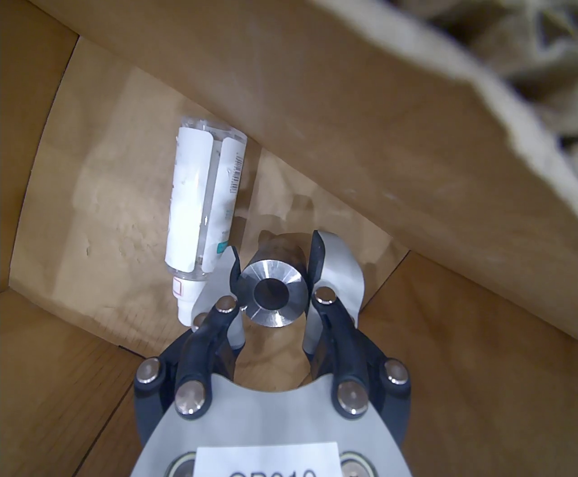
Operator: What's the white bottle's width?
Robot: roughly 1.4 in
Operator: What's the z-distance of the white bottle from the camera?
Robot: roughly 4.4 in
Operator: How far off is the grey metal cylinder seen at (273, 290) from the white bottle seen at (209, 148)?
Robot: roughly 3.1 in
